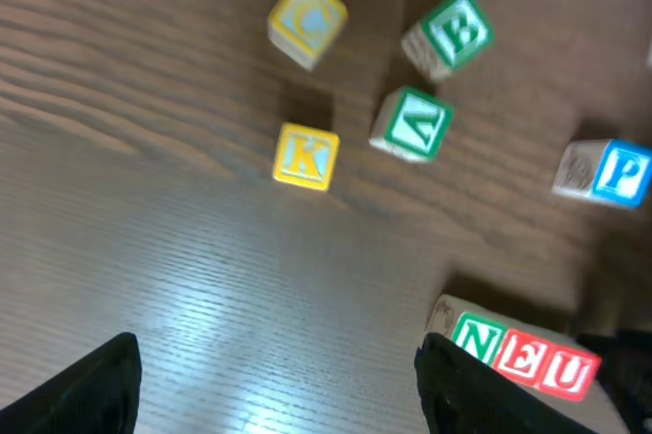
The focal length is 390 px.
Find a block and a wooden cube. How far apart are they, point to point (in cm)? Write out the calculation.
Block: pixel (306, 156), depth ≈ 20.8 cm
Wooden cube: pixel (606, 166), depth ≈ 21.2 cm
Gap in the image plane ≈ 16.5 cm
Depth gap = 21.2 − 20.8 = 0.4 cm
Straight-line distance = √(gap in the image plane² + depth gap²) = √(16.5² + 0.4²) = 16.5 cm
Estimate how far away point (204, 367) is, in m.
0.256
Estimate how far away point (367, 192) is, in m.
0.241
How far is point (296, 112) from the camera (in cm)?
23.3
